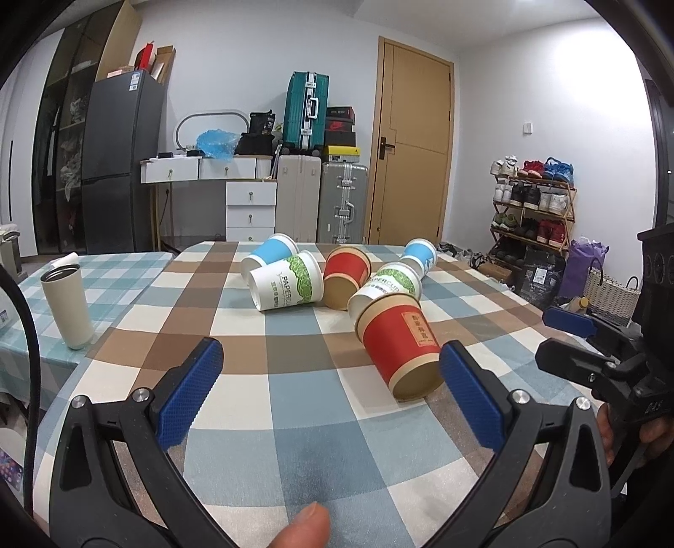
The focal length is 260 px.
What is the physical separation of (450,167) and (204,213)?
247.5 cm

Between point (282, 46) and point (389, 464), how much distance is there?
2.609 meters

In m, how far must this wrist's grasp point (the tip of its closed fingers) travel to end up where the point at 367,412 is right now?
0.107

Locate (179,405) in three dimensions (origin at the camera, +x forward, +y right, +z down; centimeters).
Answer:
(6.9, -5.3, 4.8)

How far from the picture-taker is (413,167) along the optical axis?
2355 mm

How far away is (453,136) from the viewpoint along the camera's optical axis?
7.695ft

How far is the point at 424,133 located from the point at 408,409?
2.713 metres

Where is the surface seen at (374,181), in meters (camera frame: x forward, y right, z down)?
(2.298, 0.404, -0.795)

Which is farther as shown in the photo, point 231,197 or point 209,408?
point 231,197

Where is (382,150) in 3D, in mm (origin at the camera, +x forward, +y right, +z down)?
(2226, 482, -1094)

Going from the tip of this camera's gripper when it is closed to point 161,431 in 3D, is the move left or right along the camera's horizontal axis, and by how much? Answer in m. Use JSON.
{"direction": "left", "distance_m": 0.052}

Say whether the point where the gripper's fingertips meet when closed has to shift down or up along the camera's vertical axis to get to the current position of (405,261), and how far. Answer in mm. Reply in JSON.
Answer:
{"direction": "up", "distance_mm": 44}

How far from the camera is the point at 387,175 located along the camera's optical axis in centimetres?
231.3

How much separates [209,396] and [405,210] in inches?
99.19

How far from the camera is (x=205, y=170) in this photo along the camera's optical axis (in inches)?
57.75

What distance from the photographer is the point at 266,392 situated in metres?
0.200

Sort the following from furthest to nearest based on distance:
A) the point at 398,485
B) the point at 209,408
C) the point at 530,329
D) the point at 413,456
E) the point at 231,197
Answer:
the point at 231,197 > the point at 530,329 > the point at 209,408 > the point at 413,456 > the point at 398,485

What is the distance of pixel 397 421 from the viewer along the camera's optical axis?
0.179 meters

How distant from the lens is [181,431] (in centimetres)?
6.5

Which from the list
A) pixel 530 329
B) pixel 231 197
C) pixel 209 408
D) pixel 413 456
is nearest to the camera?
pixel 413 456

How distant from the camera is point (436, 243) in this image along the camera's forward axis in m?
2.670

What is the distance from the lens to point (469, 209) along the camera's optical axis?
2.276 m

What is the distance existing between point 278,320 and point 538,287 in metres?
1.581

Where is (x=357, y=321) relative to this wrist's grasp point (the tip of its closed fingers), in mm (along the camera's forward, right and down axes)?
(123, 26, 19)

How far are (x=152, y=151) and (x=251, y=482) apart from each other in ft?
7.324

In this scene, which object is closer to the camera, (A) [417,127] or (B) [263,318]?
(B) [263,318]

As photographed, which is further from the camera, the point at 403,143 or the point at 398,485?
the point at 403,143
